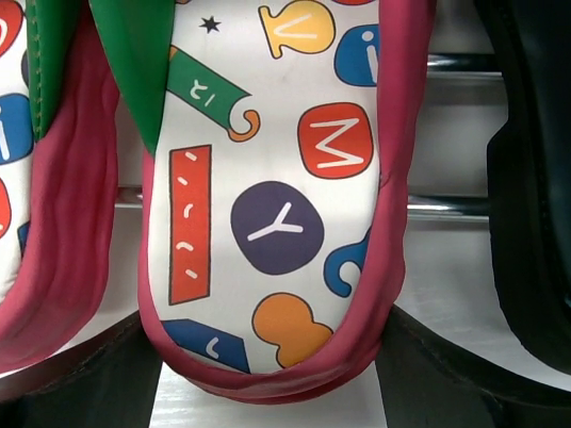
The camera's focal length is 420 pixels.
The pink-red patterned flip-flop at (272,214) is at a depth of 4 inches.
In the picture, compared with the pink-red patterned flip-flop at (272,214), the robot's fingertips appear lower.
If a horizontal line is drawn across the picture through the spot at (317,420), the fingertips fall above it.
